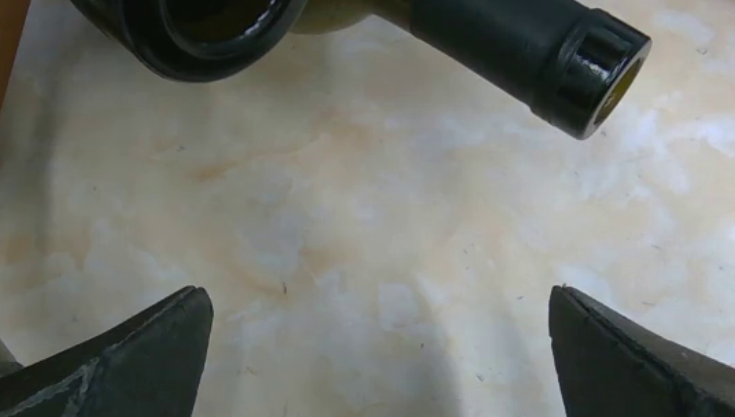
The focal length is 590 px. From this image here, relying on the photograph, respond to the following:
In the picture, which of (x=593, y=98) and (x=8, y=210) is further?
(x=8, y=210)

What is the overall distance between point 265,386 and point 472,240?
88mm

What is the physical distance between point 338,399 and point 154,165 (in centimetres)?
12.1

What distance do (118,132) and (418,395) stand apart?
0.164 metres

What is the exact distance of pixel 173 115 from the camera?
0.830ft

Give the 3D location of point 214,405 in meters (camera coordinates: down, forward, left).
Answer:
(0.065, 0.192, 0.050)

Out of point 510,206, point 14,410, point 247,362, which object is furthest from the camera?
point 510,206

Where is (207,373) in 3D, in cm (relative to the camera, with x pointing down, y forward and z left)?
(5.6, 19.8, 5.4)

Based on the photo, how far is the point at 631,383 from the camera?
0.099 meters

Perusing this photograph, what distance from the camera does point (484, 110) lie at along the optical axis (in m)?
0.243

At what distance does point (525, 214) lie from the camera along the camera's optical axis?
21.9 centimetres

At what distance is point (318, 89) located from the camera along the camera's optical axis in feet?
0.834

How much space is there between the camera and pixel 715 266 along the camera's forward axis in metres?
0.204

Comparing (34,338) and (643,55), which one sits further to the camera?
(34,338)

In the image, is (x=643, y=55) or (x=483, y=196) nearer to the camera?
(x=643, y=55)

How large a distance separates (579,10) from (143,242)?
0.555 ft

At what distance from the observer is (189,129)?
249mm

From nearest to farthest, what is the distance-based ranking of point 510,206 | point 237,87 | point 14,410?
point 14,410
point 510,206
point 237,87

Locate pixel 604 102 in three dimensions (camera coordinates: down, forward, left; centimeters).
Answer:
(-2.5, 14.1, -5.7)

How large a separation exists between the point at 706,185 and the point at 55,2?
0.304m

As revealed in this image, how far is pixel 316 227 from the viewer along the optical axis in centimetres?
22.2

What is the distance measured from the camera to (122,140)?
9.79 inches

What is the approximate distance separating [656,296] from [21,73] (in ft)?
0.923
